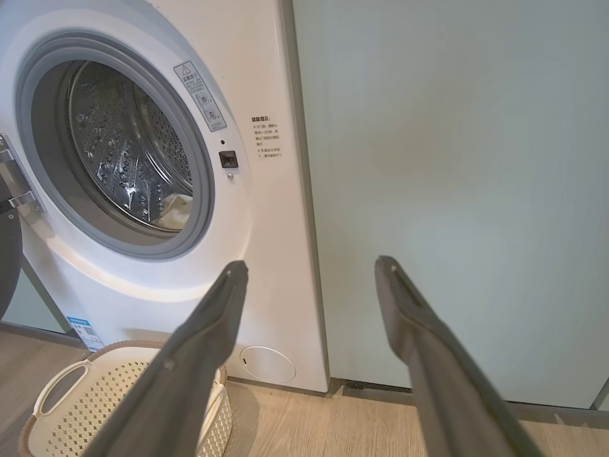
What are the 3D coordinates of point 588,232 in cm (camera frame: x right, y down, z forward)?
(31.1, 0.5, 32.2)

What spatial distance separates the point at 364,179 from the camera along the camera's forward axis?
354mm

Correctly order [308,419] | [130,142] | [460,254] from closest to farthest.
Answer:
[460,254] < [130,142] < [308,419]

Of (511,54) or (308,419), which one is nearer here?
(511,54)

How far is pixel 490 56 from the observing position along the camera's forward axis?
0.268 meters

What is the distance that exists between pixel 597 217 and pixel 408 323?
37.1 centimetres

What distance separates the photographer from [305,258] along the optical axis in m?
0.432

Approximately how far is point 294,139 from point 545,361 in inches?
18.35

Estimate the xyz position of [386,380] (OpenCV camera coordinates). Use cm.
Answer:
(14.0, 26.0, 52.1)

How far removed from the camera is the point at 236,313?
0.299ft

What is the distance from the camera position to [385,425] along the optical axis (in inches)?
21.64

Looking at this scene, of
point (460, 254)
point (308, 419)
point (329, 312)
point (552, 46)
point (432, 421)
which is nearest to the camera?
point (432, 421)

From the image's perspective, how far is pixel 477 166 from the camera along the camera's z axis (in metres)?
0.317

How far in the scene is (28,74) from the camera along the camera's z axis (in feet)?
1.357

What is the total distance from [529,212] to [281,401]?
543mm

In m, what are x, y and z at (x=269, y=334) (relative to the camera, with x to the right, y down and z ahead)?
(-0.060, 0.184, 0.536)

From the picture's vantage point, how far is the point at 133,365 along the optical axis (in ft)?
2.002

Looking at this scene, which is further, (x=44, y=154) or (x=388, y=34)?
(x=44, y=154)

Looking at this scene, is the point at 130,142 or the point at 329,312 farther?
the point at 130,142

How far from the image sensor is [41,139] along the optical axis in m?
0.485

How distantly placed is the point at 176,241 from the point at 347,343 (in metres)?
0.321

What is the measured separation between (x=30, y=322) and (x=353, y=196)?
871 millimetres

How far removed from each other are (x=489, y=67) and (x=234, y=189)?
319 millimetres
